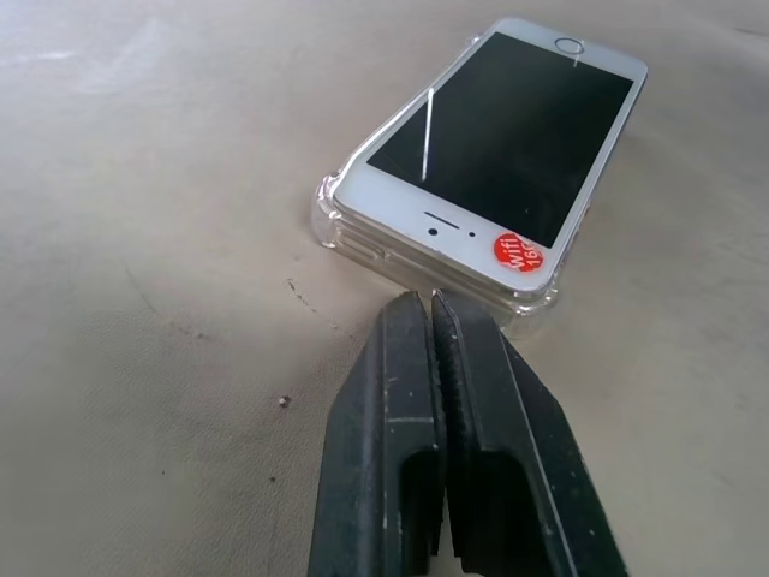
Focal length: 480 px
Look at the case at x=380, y=249: is the red round sticker to its left or its right in the photo?
Right.
Would the red round sticker be too wide for fingers opened to 3cm? Answer yes or no.
No.
